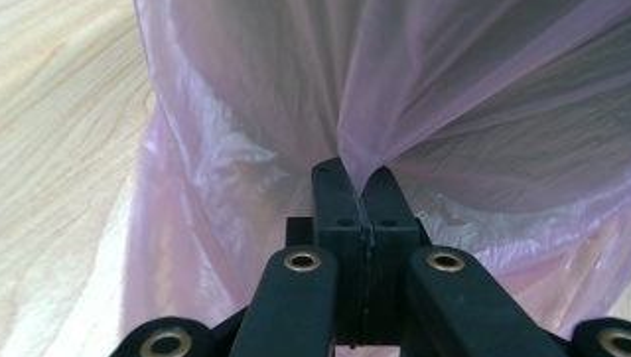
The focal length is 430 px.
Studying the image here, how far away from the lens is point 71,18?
0.832ft

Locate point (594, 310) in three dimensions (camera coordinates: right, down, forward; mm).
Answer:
(104, 49, 158)

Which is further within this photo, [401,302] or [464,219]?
[464,219]

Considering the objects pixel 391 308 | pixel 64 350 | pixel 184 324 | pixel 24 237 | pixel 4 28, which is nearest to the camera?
pixel 184 324

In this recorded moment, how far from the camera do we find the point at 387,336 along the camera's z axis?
86mm

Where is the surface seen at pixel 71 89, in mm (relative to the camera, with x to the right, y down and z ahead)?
(-122, -45, 215)

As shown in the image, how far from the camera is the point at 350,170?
119 mm

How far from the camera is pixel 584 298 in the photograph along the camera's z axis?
0.161 m

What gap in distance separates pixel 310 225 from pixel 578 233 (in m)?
0.127

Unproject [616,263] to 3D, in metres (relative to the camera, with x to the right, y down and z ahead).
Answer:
(0.121, 0.034, 0.170)

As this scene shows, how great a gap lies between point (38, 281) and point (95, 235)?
0.024m

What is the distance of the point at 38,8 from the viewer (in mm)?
257

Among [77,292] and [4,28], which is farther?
[4,28]

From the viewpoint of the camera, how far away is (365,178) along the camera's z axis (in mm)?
117

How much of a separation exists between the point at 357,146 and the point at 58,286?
0.118 meters

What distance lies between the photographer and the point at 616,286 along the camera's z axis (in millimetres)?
164

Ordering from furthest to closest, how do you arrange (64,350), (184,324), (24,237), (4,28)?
1. (4,28)
2. (24,237)
3. (64,350)
4. (184,324)

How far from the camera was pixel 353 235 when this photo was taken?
8.4cm

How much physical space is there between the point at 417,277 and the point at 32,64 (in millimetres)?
239

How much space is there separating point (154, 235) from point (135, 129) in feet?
0.199

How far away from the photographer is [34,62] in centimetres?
22.6

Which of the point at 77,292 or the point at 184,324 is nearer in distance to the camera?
the point at 184,324

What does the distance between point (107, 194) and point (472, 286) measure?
0.511ft
